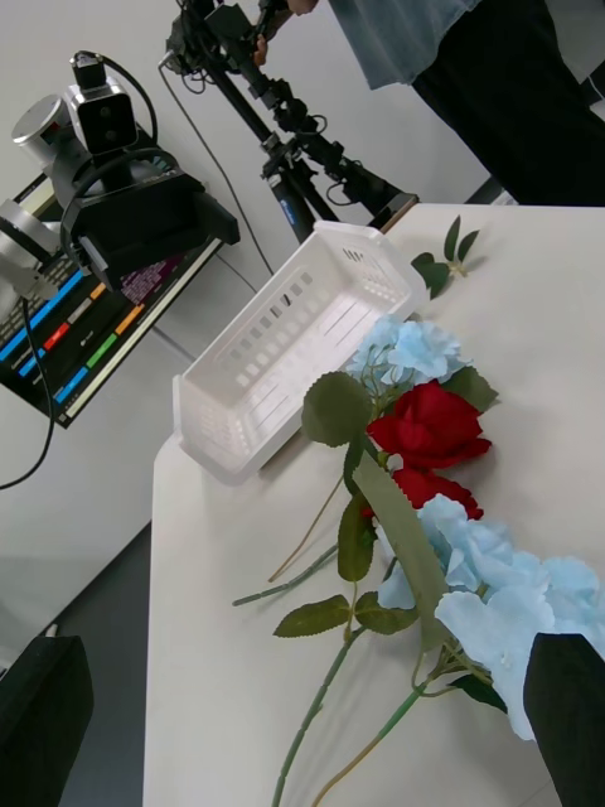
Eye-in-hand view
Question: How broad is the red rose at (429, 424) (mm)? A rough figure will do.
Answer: 69

